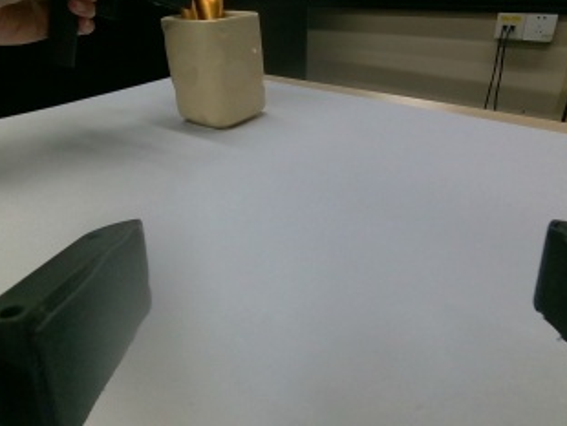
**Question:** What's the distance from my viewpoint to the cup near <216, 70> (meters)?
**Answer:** Approximately 0.39 m.

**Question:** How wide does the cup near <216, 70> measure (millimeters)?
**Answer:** Approximately 99 mm.

